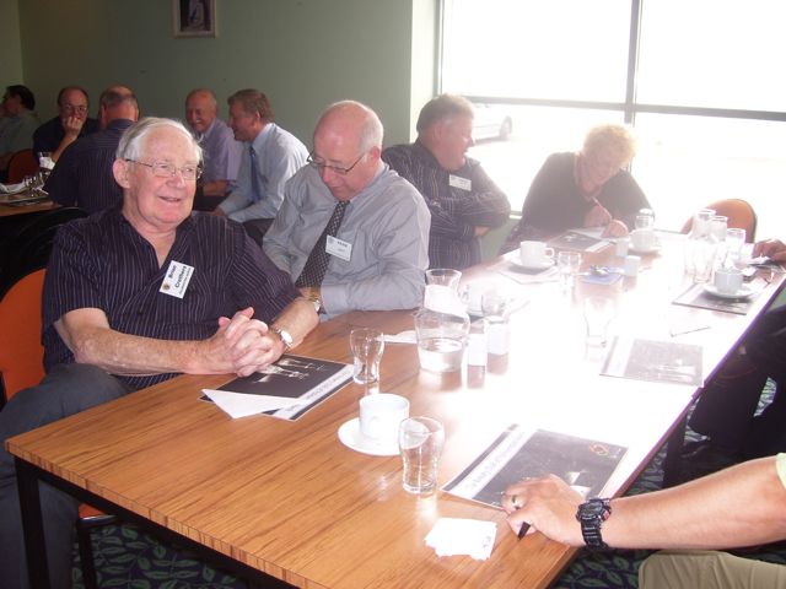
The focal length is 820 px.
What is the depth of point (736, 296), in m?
2.488
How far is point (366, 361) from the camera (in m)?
1.663
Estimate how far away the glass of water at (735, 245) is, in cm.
286.1
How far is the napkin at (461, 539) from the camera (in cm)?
115.8
